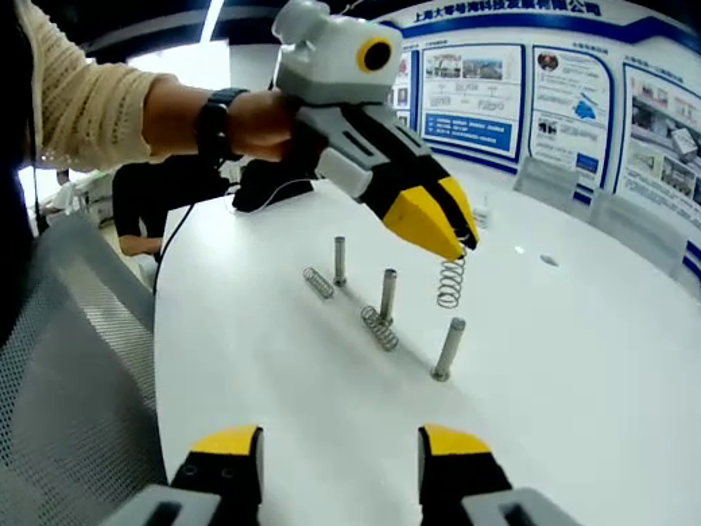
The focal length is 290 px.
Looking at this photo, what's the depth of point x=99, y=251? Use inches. 9.3 in
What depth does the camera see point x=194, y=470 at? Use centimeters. 6.0 cm
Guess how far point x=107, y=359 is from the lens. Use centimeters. 20.5 cm
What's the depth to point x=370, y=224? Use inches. 20.5 in
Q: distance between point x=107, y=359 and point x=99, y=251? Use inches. 5.0 in
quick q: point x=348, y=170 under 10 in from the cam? yes
